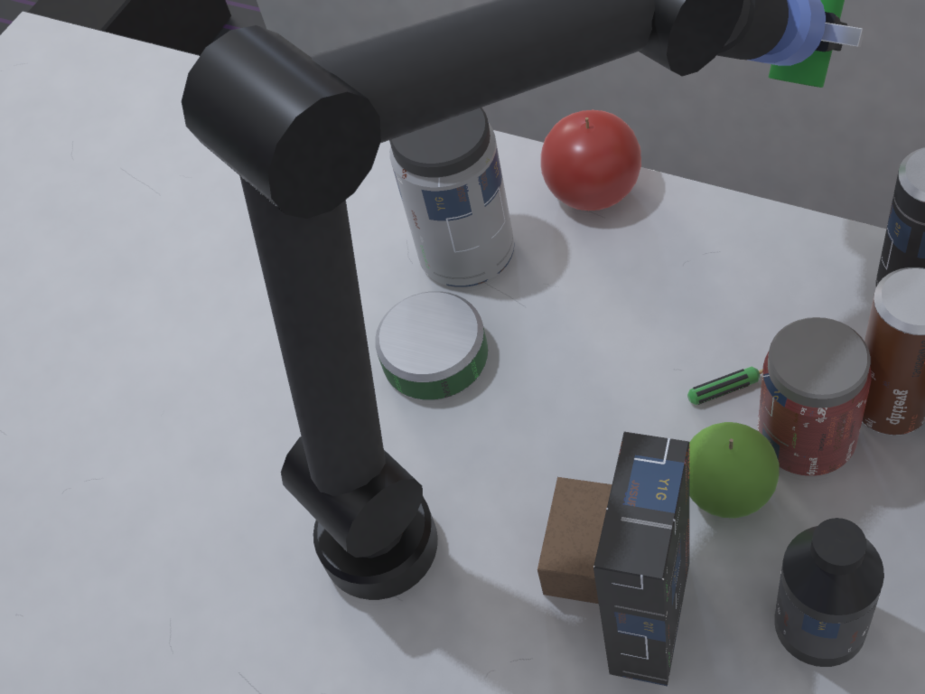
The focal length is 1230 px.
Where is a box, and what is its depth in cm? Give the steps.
Pixel: (573, 539)
Opposite edges: (566, 598), (579, 480)
Size in pixels = √((579 - 566)² + (598 - 480)²) = 119 px
True size ≈ 8.0 cm
Depth = focal length × true size / size in pixels = 1230 × 8.0 / 119 = 82.7 cm
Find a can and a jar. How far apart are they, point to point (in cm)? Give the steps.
Can: at (432, 345), depth ≈ 93.9 cm
Jar: at (455, 199), depth ≈ 91.5 cm
Difference across the image ≈ 11.0 cm
Depth difference = 93.9 - 91.5 = 2.4 cm
Straight-line distance = √(difference across the image² + depth difference²) = √(11.0² + 2.4²) = 11.3 cm
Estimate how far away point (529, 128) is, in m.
1.650
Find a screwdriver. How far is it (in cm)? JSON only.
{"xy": [724, 385], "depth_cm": 90.6}
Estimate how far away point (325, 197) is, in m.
0.576
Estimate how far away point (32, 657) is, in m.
0.880
